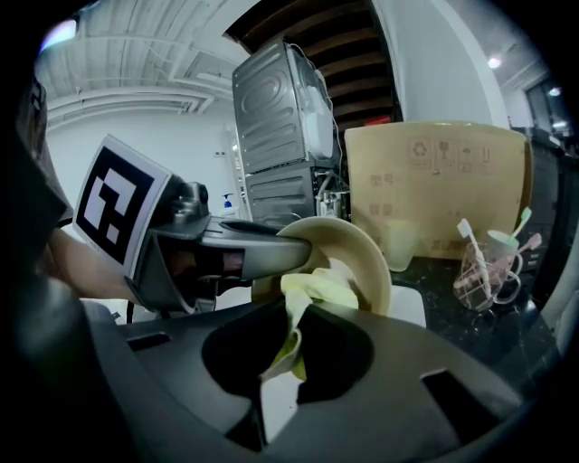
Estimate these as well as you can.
Operator: What's the z-distance of the yellow cloth @ x=311, y=290 from the camera? [centimetres]
Robot: roughly 10.4 cm
Operator: Looking at this photo, what's the depth of the surface at x=299, y=135? [centimetres]
Robot: roughly 57.3 cm
Operator: Which is the more faraway one, the surface at x=415, y=233 or the surface at x=224, y=169?
Robot: the surface at x=224, y=169
Operator: depth from camera for the surface at x=295, y=165
[centimetres]
Robot: roughly 64.5 cm
Operator: How much distance lies between the surface at x=315, y=248 and the yellow cloth @ x=311, y=290, point to point? [centimetres]
Robot: roughly 5.0 cm
Operator: How much more distant than the surface at x=315, y=248 is the surface at x=246, y=144? [centimetres]
Robot: roughly 61.2 cm
